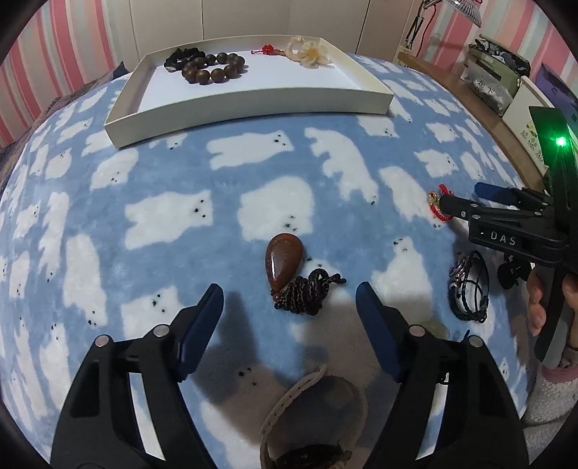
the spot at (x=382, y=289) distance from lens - 14.2 cm
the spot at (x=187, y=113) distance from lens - 17.4 cm
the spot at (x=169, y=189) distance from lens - 15.8 cm
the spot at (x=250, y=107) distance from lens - 19.3 cm
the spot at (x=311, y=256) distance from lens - 14.8 cm
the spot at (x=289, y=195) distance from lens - 16.8 cm
